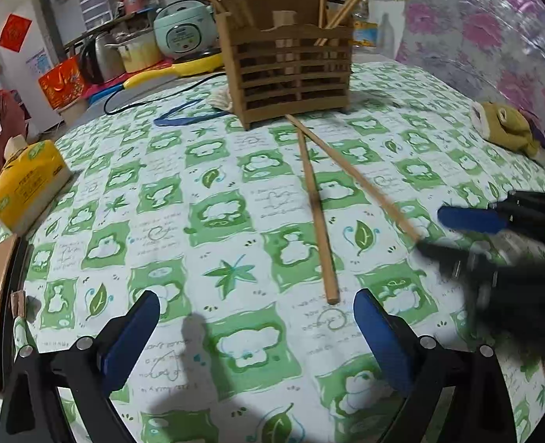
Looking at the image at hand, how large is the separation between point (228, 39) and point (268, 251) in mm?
200

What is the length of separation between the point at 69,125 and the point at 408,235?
6.820 feet

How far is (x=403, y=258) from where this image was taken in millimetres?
142

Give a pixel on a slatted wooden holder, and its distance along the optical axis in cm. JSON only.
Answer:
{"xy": [288, 71], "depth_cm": 22.6}

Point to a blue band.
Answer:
(185,114)

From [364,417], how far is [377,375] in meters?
0.024

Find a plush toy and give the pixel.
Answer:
[507,130]

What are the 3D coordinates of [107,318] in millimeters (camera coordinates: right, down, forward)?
(-104, 62, 119)

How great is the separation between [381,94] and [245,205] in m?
0.312

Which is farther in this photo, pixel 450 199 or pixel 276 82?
pixel 276 82

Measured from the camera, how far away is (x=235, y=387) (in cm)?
9.8

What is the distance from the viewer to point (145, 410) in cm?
8.4

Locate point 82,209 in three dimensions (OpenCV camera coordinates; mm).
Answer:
(-191, -13, 188)

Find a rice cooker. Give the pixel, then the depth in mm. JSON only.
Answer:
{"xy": [183, 28], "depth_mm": 541}

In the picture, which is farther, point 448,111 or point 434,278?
point 448,111

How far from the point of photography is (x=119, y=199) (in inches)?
7.58

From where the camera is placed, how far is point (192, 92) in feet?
1.201

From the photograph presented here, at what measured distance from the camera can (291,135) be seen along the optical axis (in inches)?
9.60

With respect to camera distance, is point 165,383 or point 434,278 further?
point 434,278

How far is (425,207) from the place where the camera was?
170 mm

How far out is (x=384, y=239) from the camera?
153 mm

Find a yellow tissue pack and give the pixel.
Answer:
(28, 185)
